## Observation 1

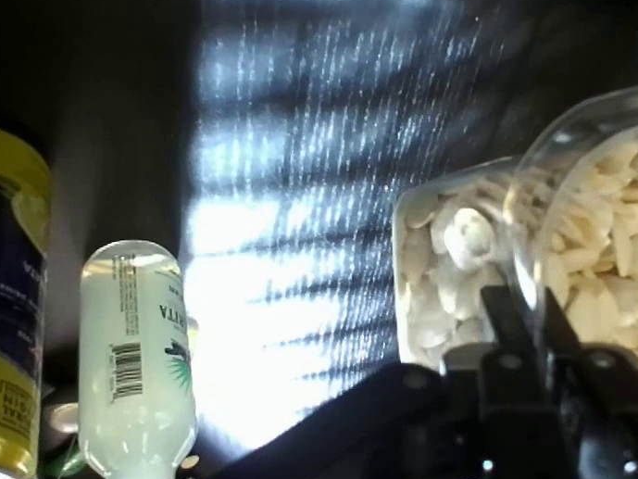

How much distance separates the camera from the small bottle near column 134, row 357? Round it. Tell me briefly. About 31 cm.
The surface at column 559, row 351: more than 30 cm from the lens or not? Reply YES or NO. NO
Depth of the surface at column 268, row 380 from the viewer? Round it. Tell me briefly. Somewhere near 49 cm.
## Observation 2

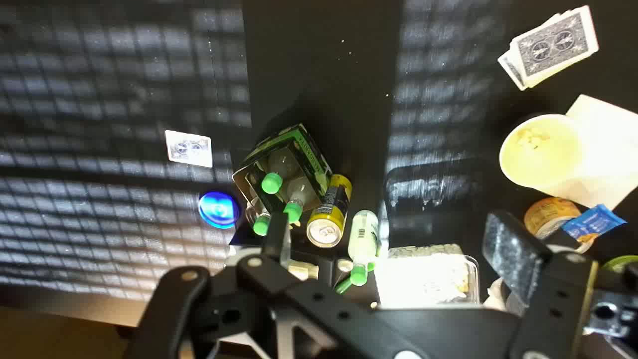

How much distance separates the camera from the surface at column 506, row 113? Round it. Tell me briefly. 57 cm or so.
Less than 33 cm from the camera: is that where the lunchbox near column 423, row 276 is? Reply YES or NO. NO
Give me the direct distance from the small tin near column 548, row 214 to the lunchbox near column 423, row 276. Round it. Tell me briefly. Best guess: 25 cm.
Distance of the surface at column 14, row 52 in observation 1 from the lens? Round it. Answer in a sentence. The depth is 27 cm.
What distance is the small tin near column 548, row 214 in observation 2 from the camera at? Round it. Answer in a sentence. It's roughly 59 cm from the lens.
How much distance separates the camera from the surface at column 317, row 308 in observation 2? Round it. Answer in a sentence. It's about 9 cm away.
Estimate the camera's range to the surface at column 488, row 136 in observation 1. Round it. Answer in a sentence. Its depth is about 35 cm.
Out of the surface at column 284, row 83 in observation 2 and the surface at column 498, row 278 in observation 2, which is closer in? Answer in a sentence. The surface at column 284, row 83 in observation 2 is nearer.
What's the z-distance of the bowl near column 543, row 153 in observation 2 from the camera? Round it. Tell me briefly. Around 57 cm.
